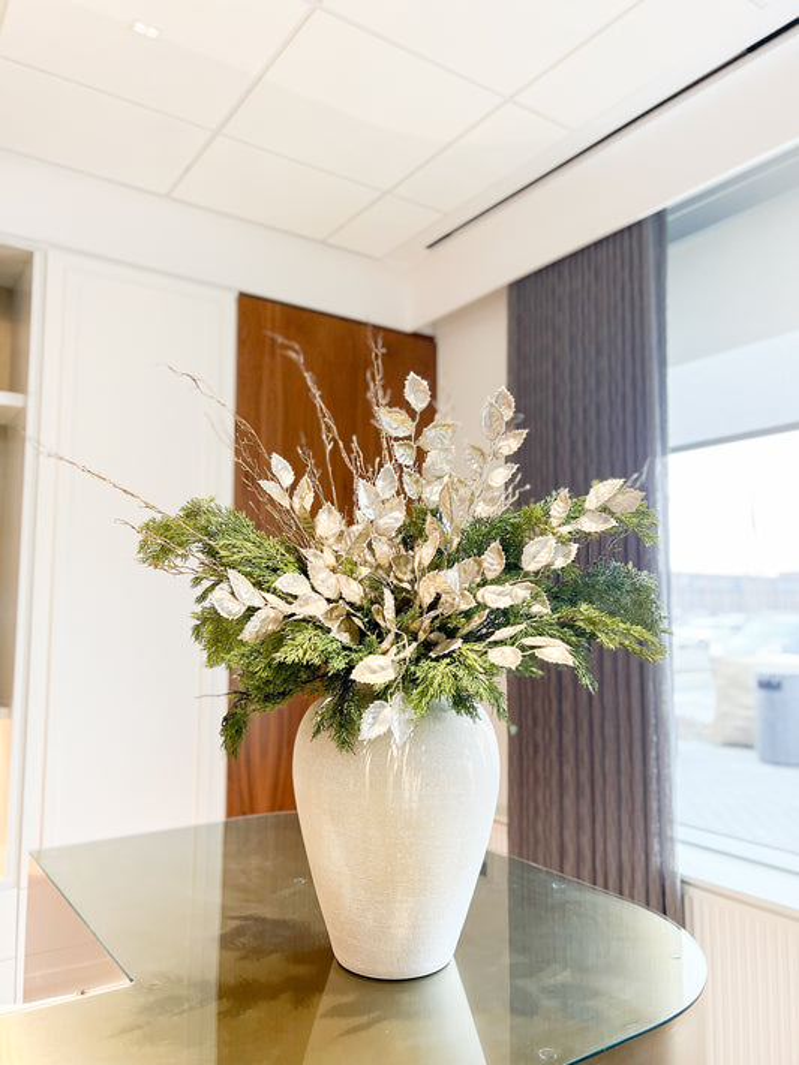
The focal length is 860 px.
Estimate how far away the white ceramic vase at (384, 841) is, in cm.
100.2
